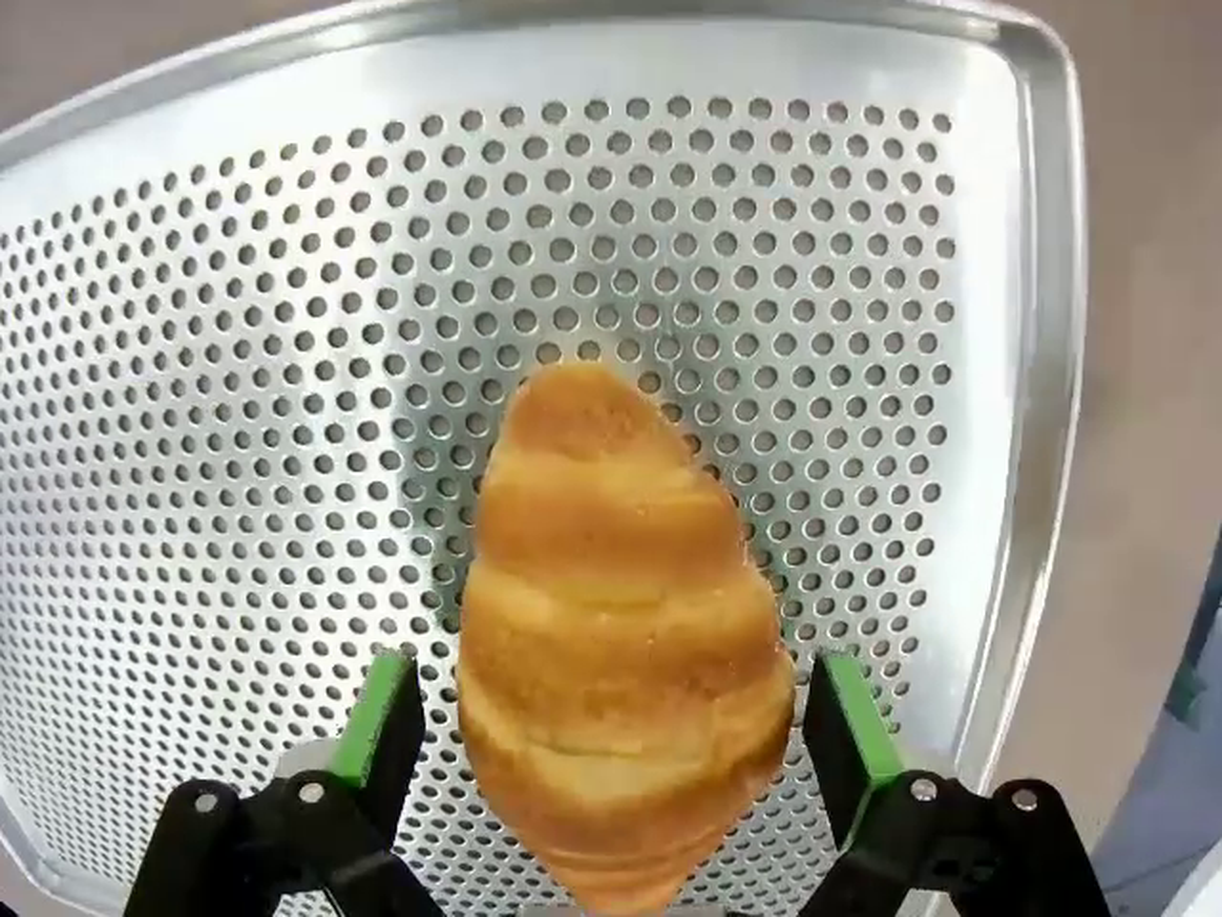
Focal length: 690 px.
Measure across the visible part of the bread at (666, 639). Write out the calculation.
Physical size: about 6.0 cm
Endpoints: (461, 639), (781, 639)
Apparent size = 781 - 461 = 320 px
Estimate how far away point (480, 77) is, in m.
0.120
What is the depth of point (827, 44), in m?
0.117
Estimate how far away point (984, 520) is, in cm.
15.1
